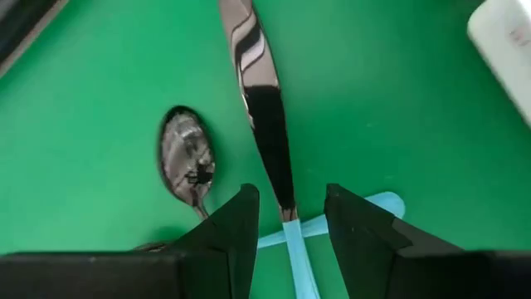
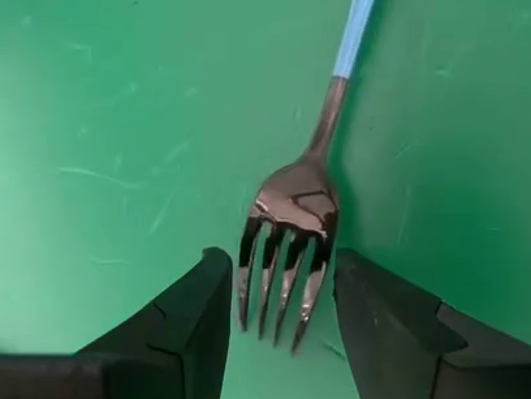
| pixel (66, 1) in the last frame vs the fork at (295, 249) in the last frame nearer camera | the fork at (295, 249) in the last frame |
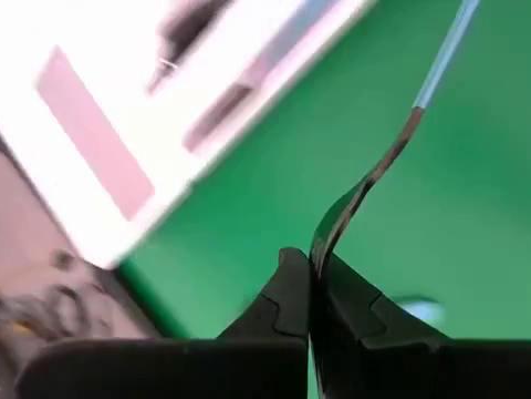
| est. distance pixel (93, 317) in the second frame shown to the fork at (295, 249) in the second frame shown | 8 centimetres |
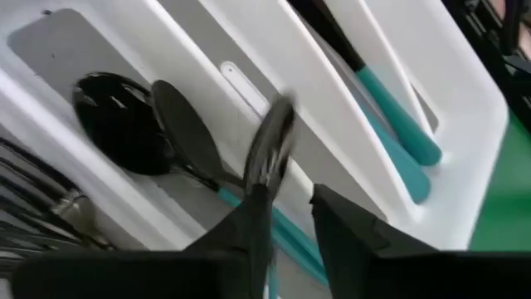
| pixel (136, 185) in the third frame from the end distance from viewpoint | 14 centimetres |
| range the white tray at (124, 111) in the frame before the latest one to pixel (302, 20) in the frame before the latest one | 19 centimetres |
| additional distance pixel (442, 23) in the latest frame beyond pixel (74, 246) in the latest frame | 11 centimetres |
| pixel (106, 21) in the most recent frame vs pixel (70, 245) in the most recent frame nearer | pixel (70, 245) in the most recent frame |
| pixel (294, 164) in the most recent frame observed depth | 17 centimetres |
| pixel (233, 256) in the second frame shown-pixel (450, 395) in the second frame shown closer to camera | pixel (450, 395) in the second frame shown |
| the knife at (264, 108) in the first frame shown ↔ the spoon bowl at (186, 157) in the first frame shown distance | 5 centimetres |
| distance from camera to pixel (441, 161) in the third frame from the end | 11 centimetres |
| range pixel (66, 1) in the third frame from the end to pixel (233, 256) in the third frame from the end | 11 centimetres |
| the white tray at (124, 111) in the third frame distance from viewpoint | 35 centimetres |
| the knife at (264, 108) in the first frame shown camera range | 14 centimetres |
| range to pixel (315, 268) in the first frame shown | 15 centimetres |
